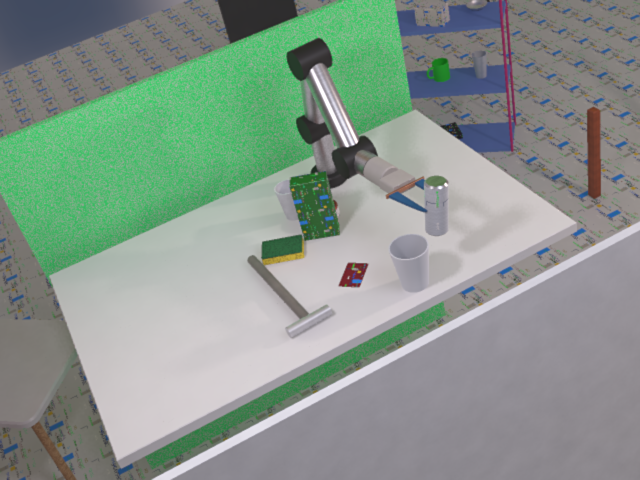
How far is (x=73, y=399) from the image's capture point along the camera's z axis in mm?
3213

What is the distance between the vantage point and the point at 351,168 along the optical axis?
2.03 meters

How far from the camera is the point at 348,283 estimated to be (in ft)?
6.54

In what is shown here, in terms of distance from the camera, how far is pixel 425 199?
1.85 metres

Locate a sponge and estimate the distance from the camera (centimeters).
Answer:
(282,249), 210.7 centimeters

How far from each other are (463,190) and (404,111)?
19.71 inches

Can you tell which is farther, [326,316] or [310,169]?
[310,169]

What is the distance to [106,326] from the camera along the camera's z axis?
2.06 metres

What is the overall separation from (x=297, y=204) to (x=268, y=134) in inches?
15.96

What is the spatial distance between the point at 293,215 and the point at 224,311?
0.36 metres

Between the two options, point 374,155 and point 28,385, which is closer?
point 374,155

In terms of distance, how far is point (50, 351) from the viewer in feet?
9.01

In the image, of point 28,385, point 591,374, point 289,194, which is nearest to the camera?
point 591,374

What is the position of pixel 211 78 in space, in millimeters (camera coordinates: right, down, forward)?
(-291, -434, 2251)

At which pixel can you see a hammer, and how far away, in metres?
(290, 301), 1.951 metres

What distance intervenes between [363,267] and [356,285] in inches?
2.52

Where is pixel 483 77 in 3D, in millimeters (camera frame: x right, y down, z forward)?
(740, -735, 3791)

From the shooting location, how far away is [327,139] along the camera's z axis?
2.25 metres

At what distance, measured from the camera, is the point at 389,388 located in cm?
157.8
